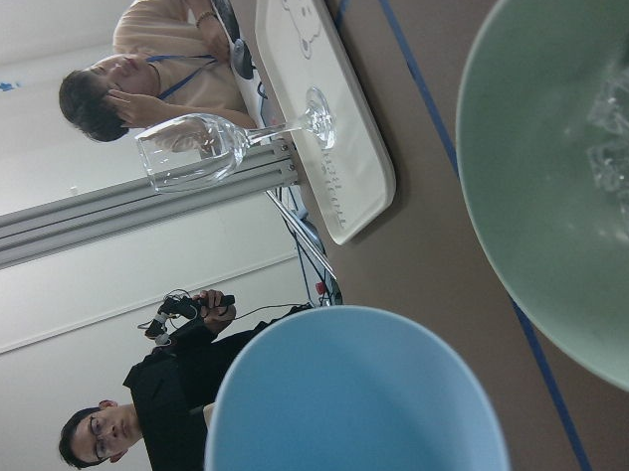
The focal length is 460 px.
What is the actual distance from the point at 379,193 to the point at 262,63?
39.0 centimetres

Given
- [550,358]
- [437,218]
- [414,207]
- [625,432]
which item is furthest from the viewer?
[414,207]

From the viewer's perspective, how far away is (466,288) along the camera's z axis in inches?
15.29

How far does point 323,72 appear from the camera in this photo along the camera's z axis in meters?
0.550

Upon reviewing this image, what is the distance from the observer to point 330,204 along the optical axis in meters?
0.658

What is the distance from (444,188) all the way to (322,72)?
23.3 centimetres

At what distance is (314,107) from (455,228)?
0.285 m

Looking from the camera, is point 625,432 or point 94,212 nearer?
point 625,432

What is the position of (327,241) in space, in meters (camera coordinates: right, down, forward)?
(0.022, 0.010, 0.748)

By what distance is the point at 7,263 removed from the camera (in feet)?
2.115

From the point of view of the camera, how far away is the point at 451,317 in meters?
0.404

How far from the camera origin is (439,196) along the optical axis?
1.391 ft

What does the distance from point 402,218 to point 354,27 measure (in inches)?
8.00

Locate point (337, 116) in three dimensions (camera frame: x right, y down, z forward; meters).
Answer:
(0.028, -0.141, 0.550)

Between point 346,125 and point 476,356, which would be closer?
point 476,356

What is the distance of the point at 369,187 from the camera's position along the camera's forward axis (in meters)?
0.525

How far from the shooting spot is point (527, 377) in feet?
1.035

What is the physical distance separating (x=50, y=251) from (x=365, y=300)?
443 mm

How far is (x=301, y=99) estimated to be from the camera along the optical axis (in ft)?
2.125

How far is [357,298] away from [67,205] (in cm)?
43.4

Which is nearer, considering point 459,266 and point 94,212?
point 459,266

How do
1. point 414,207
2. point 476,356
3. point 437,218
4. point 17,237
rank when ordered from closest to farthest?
point 476,356, point 437,218, point 414,207, point 17,237

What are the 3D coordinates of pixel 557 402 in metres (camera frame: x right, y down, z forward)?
(0.152, 0.105, 0.288)
